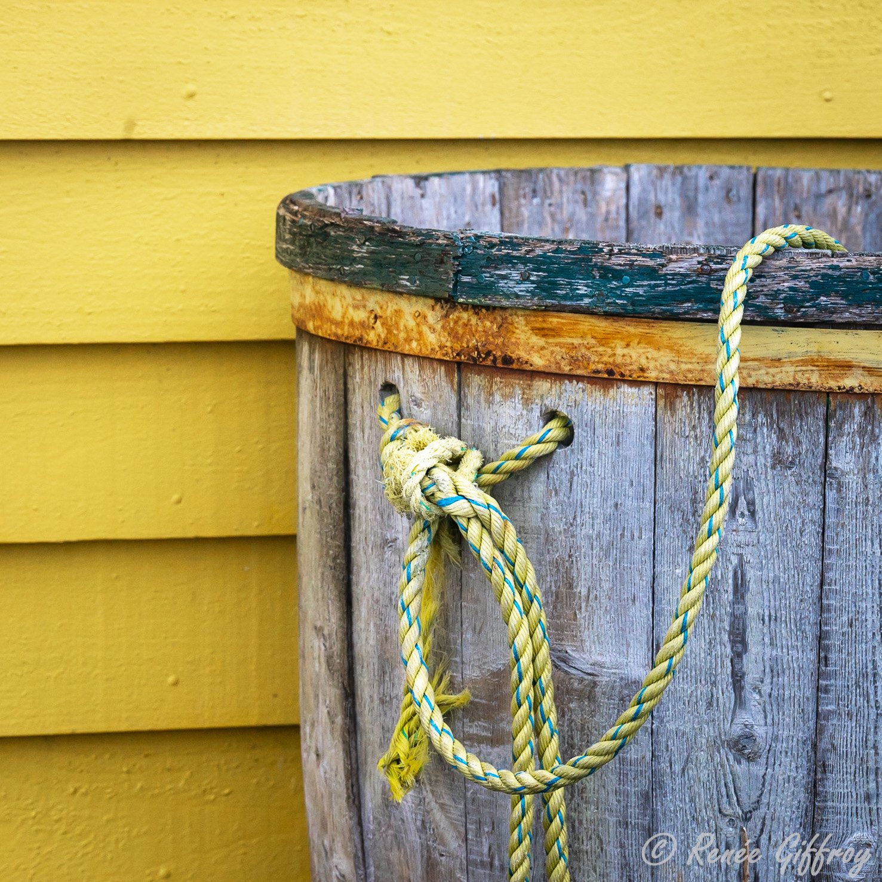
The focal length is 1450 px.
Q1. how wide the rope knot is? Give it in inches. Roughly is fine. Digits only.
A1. 2

